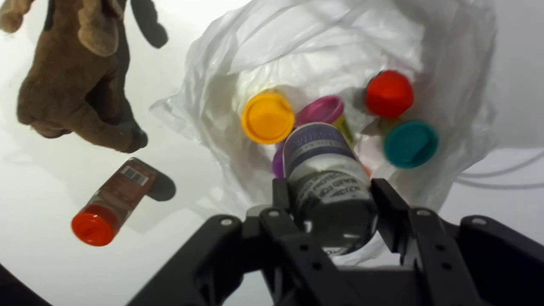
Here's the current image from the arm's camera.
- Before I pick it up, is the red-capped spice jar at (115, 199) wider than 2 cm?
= yep
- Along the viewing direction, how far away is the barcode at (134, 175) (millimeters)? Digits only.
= 374
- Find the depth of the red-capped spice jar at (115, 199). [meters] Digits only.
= 0.332
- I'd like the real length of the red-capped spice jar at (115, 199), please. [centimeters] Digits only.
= 11.4
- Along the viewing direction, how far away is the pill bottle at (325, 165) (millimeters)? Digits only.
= 153
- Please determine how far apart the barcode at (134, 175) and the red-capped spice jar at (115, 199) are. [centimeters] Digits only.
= 4.7
